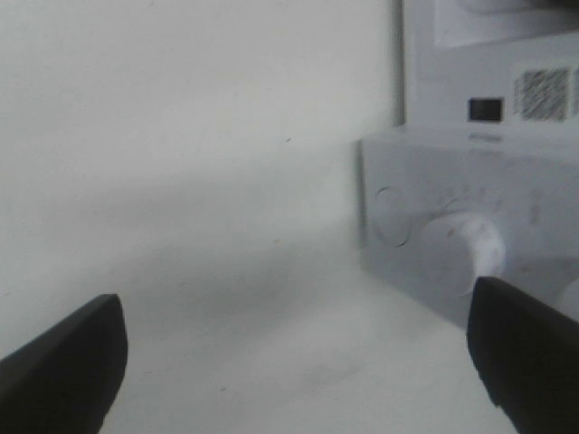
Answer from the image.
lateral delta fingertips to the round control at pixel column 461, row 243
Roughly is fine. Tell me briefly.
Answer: About 3 inches right.
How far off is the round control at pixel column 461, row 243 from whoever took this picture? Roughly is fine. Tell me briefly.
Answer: Roughly 8 inches.
